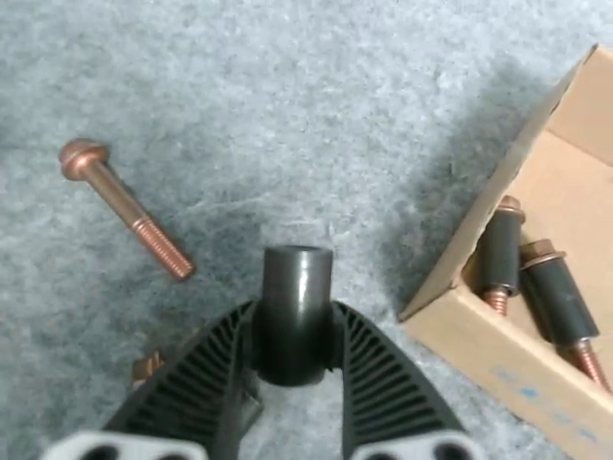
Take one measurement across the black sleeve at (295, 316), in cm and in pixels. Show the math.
Actual size ~ 2.2 cm
Edge pixels: (254, 316), (332, 316)
Size in pixels = 332 - 254 = 78 px
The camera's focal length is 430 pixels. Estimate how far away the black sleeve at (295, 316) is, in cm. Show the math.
Distance = focal length * actual size / size in pixels = 430 * 2.2 / 78 = 12.1 cm
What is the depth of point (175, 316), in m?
0.16
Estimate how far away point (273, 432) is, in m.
0.15
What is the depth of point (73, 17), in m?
0.21
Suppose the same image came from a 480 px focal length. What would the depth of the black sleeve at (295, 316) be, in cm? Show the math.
Distance = focal length * actual size / size in pixels = 480 * 2.2 / 78 = 13.5 cm
